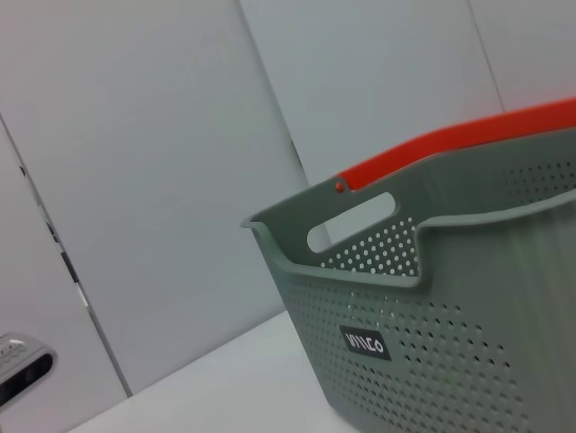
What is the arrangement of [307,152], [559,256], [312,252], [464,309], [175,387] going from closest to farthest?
[559,256] < [464,309] < [312,252] < [175,387] < [307,152]

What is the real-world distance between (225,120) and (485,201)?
42.4 centimetres

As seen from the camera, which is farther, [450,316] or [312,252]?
[312,252]

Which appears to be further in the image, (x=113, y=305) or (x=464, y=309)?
(x=113, y=305)

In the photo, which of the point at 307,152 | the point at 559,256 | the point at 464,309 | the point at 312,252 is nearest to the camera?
the point at 559,256

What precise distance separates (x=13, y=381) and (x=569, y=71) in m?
0.502

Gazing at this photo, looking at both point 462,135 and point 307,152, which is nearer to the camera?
point 462,135

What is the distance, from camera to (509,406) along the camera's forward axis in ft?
1.136

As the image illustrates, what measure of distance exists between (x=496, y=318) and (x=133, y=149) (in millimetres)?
655

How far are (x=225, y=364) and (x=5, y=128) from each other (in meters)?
0.416

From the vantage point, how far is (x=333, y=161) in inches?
35.35

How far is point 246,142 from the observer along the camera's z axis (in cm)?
94.4

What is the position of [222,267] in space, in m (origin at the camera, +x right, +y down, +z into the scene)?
(-0.096, 0.074, 0.927)

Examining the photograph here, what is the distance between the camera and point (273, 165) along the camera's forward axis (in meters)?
0.961

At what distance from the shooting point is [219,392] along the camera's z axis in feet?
2.480

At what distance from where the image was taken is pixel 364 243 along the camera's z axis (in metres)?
0.655

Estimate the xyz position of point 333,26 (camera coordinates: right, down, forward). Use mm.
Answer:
(56, -231, 777)

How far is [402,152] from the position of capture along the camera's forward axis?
0.667 meters

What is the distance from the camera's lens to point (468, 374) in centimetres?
36.4

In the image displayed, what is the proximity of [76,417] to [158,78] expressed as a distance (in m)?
0.470

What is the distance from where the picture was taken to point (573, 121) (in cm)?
53.7

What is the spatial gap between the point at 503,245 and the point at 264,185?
0.672 metres

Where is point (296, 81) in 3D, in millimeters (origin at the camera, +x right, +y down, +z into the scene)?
(13, -189, 893)
